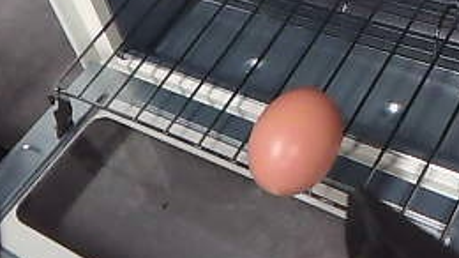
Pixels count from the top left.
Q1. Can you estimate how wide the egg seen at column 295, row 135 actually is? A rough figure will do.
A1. It measures about 4 centimetres.

